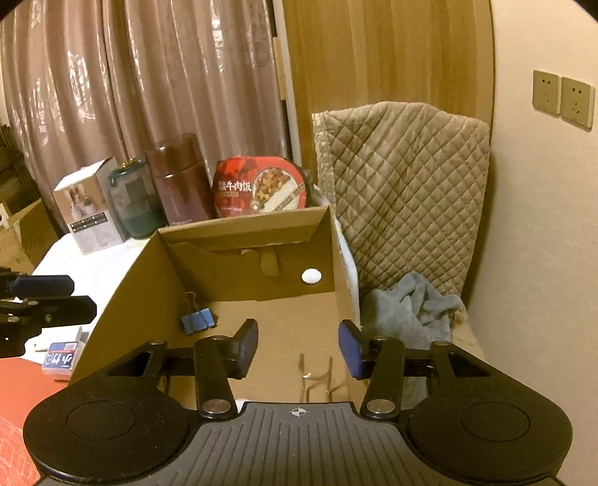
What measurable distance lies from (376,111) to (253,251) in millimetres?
383

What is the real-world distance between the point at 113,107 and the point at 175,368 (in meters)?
1.60

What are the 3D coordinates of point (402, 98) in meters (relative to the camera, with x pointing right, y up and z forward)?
(0.225, 0.343, 0.500)

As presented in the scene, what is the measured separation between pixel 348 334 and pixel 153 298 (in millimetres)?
257

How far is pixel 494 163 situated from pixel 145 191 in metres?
0.84

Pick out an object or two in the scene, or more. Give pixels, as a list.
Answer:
- cardboard box (333, 240)

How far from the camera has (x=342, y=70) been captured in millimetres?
465

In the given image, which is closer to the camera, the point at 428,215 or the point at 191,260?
the point at 191,260

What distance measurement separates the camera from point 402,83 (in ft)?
1.57

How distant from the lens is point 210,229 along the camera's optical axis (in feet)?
1.00

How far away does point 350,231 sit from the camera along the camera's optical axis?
59.1 cm

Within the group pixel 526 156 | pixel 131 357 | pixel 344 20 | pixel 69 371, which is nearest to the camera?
pixel 131 357

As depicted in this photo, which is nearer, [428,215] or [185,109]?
[428,215]

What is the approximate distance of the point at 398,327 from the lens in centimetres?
51.4

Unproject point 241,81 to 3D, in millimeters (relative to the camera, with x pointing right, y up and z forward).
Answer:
(-271, 848, 1130)

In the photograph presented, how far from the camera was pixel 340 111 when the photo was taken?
48.6cm

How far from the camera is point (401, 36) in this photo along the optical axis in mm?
413

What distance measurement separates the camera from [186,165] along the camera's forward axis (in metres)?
0.46
